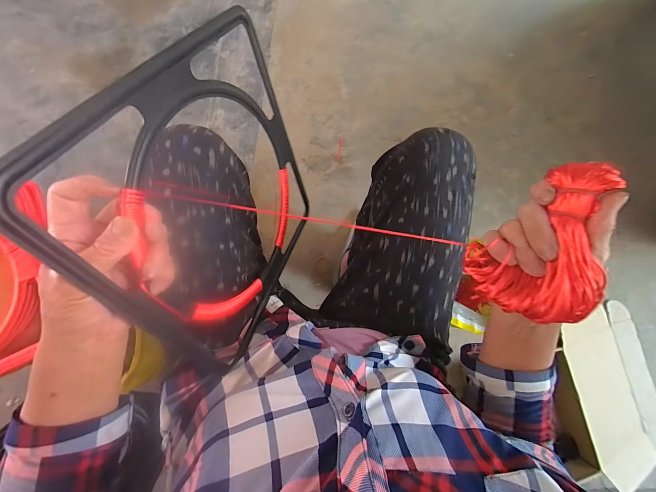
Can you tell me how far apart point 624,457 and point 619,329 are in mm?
367

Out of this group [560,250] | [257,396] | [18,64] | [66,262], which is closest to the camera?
[66,262]

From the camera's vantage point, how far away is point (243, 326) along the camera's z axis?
410 millimetres

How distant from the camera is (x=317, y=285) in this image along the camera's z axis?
2.695 feet

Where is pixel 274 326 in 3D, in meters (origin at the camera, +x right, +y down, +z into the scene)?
(-0.077, 0.117, 0.426)

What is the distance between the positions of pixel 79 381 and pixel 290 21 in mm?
1018

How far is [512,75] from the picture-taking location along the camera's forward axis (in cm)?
97.8

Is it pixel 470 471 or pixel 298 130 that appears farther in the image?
pixel 298 130

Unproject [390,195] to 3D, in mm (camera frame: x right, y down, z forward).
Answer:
(98, -79, 462)

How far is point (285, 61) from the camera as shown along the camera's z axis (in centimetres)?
85.8

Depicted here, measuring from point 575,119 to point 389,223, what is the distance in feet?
2.871

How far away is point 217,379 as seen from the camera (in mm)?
363

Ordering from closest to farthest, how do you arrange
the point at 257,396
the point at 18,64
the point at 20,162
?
1. the point at 20,162
2. the point at 257,396
3. the point at 18,64

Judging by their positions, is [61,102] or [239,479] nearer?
[239,479]

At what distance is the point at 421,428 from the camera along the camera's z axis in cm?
26.6

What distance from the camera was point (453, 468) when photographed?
0.236 meters

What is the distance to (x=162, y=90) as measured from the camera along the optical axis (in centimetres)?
25.2

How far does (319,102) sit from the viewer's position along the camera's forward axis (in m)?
0.879

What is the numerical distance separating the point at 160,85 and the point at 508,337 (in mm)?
429

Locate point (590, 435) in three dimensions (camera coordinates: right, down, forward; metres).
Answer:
(0.661, 0.476, 0.749)

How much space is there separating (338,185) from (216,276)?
0.546m

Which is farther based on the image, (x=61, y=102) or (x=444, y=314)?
(x=61, y=102)

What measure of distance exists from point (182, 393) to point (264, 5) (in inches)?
41.98
